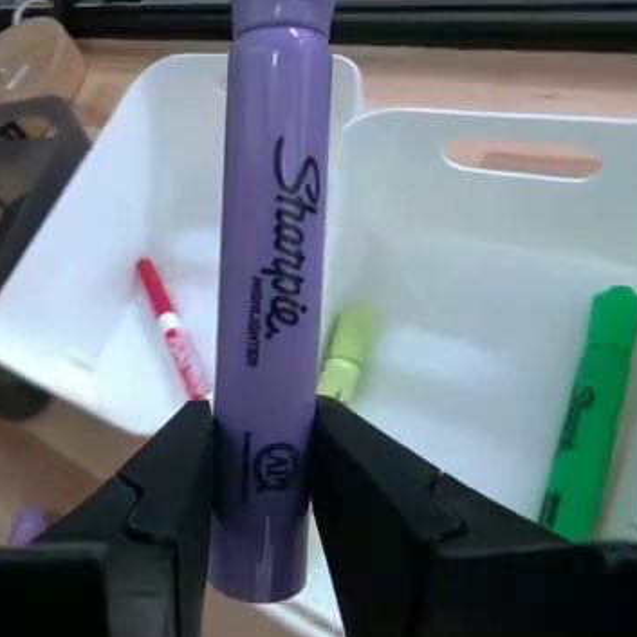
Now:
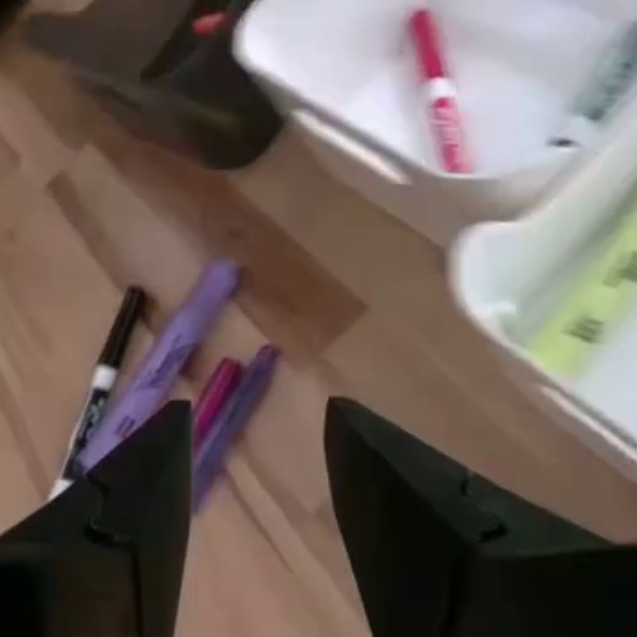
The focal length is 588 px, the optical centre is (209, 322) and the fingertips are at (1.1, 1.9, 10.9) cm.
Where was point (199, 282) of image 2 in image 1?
[13, 531]
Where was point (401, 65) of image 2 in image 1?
[141, 302]
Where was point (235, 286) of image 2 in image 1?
[45, 528]
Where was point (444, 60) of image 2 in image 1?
[168, 297]
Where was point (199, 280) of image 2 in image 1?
[13, 530]
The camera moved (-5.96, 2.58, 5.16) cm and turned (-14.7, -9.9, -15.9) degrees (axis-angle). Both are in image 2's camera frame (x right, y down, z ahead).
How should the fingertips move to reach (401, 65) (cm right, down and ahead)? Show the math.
Match in image 1: (141, 302)
Lens distortion: small
Without the rotation = (141, 302) rotated by (14.7, 9.9, 15.9) degrees = (271, 144)
Disparity in x = 271 - 401 = -130 px
Pixels from centre = 271 - 209 = 62 px
Depth = (focal length * move right - pixels from centre * move ahead) / disparity = (588 * (-5.96) - 62 * 5.16) / (-130) = (-3504.48 - 319.92) / (-130) = -3824.4 / (-130) = 29.4 cm
Right of the camera: about 9.7 cm
Down from the camera: about -13.0 cm
Offset = (right, down, depth) - fingertips = (9.7, -13.0, 29.4) - (1.1, 1.9, 10.9) = (8.6, -14.9, 18.5) cm
Between the fingers? no
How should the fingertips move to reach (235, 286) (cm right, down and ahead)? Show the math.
Match in image 1: (45, 528)
Lens distortion: small
Without the rotation = (45, 528) rotated by (14.7, 9.9, 15.9) degrees = (129, 332)
Disparity in x = 129 - 235 = -106 px
Pixels from centre = 129 - 209 = -80 px
Depth = (focal length * move right - pixels from centre * move ahead) / disparity = (588 * (-5.96) - (-80) * 5.16) / (-106) = (-3504.48 - (-412.8)) / (-106) = -3091.68 / (-106) = 29.2 cm
Right of the camera = (x - centre x) * depth / focal length = (235 - 209) * 29.2 / 588 = 1.3 cm
Down from the camera = (y - centre y) * depth / focal length = (286 - 322) * 29.2 / 588 = -1.8 cm
Offset = (right, down, depth) - fingertips = (1.3, -1.8, 29.2) - (1.1, 1.9, 10.9) = (0.2, -3.7, 18.3) cm
Between the fingers? no
